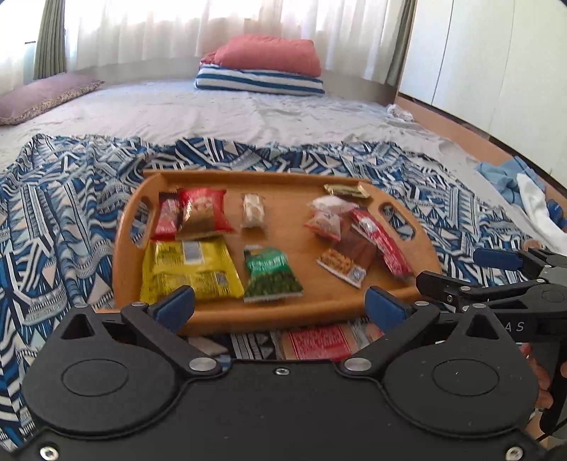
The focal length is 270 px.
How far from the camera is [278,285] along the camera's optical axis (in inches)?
8.81

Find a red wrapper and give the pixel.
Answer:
[315,342]

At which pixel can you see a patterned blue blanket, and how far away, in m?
[64,220], 0.237 m

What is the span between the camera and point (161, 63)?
1.230m

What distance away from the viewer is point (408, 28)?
48.52 inches

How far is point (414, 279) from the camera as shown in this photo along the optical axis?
0.921 ft

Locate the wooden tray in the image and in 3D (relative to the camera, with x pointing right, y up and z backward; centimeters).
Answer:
(220, 316), at (-4.6, -7.0, -18.7)

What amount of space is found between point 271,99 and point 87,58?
1234 millimetres

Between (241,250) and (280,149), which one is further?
(280,149)

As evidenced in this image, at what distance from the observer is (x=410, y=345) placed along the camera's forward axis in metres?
0.068

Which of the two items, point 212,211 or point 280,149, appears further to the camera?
point 280,149

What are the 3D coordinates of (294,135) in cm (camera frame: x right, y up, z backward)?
(3.3, 22.7, -65.7)

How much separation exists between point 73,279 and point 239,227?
19.4 centimetres

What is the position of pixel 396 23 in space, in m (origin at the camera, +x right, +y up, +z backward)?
(0.775, 1.346, -1.278)

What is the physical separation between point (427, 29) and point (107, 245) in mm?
1709

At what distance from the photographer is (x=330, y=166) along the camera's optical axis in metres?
0.503

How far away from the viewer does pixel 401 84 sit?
4.563 feet

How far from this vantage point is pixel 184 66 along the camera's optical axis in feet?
4.196

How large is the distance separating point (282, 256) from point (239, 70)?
3.814ft

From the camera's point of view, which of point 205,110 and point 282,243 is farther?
point 205,110
